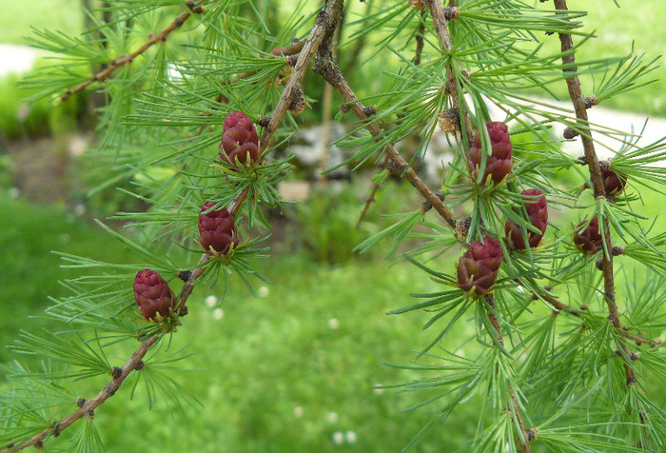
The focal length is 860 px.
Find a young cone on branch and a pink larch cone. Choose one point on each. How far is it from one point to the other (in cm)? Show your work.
Young cone on branch: pixel (497, 156), depth ≈ 28.8 cm
Pink larch cone: pixel (535, 219), depth ≈ 31.3 cm
Offset in the image plane ≈ 2.8 cm
Depth offset = 31.3 - 28.8 = 2.5 cm
Distance = sqrt(offset in the image plane^2 + depth offset^2) = sqrt(2.8^2 + 2.5^2) = 3.8 cm
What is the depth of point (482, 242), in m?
0.295
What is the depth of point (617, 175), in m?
0.357
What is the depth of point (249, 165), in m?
0.313
